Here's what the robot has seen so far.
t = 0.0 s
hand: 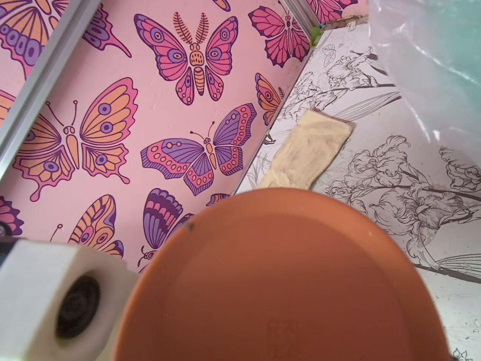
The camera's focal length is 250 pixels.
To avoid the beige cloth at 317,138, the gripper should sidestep left.
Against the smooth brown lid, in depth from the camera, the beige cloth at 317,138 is farther.
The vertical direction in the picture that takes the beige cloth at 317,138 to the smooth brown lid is down.
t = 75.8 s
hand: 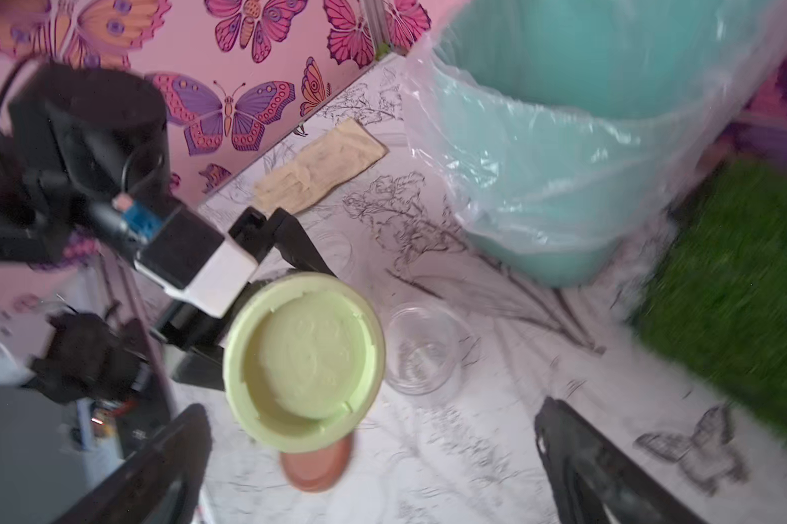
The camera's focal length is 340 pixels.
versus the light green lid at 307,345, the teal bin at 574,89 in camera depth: farther
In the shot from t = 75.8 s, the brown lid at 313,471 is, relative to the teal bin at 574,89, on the left.
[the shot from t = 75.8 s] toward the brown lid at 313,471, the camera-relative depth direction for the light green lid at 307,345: farther
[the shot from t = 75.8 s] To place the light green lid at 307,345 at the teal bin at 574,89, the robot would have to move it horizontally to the right in the image.
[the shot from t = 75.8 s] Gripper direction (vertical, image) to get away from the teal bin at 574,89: down.
